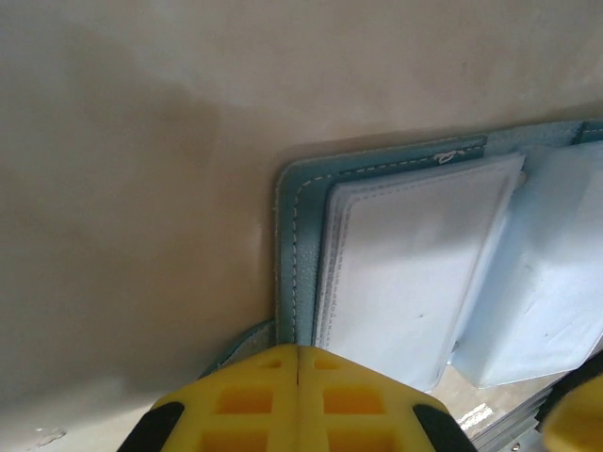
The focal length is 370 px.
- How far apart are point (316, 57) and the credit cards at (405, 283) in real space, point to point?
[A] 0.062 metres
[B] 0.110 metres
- [A] 0.062 metres
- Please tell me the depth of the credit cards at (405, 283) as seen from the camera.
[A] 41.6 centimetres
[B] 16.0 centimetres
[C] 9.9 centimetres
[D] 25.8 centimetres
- [C] 9.9 centimetres
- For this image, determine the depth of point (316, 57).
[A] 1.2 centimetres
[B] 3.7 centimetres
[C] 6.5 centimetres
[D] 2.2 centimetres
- [C] 6.5 centimetres
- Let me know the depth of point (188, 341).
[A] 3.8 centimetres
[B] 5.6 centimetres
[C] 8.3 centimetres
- [C] 8.3 centimetres
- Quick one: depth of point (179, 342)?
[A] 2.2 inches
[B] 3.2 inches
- [B] 3.2 inches
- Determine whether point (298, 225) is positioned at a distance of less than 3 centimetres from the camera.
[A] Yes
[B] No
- [B] No
